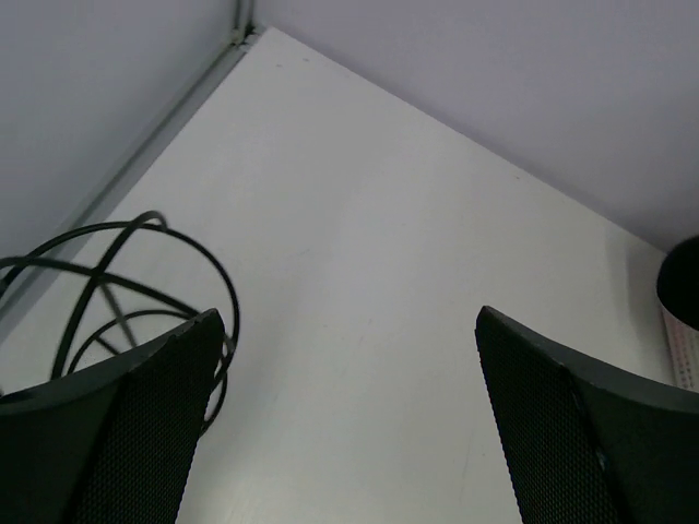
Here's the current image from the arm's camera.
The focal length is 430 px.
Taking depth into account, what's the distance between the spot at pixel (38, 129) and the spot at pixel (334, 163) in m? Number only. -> 0.333
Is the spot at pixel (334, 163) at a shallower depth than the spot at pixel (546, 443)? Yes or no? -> no
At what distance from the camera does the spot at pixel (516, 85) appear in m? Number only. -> 0.612
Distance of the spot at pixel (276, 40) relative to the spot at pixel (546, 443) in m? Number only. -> 0.694
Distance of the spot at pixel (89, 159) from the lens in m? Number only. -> 0.477
